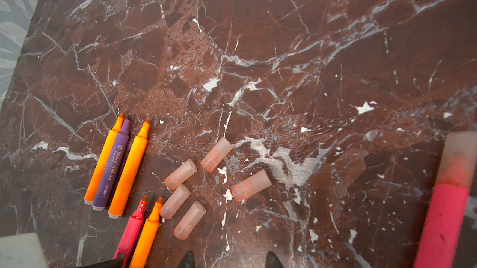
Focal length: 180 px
(1) If one person said the purple pen near (100, 201) is left of the pinkish pen cap near (180, 195) and another said the pinkish pen cap near (180, 195) is left of the purple pen near (100, 201), which claim would be right, the second claim or the first claim?
(A) the first claim
(B) the second claim
Solution: (A) the first claim
(2) If the arm is centered on the purple pen near (100, 201) and needs to be centered on the pinkish pen cap near (180, 195), does it move right or left in the camera view?
(A) right
(B) left
Solution: (A) right
